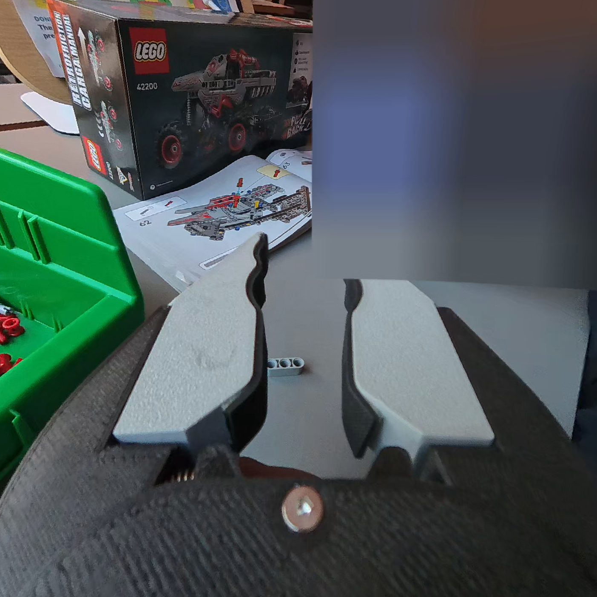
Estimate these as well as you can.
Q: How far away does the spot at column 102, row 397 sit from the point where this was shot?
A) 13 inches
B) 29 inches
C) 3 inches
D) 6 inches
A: C
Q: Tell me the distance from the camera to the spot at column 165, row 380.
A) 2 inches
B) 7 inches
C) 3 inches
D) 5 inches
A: C
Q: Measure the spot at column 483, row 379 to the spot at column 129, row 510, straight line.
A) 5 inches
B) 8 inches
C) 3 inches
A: C
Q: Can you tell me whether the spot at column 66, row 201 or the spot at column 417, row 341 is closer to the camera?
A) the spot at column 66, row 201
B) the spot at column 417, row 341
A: B
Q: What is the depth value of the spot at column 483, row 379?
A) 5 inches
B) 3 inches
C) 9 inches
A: B
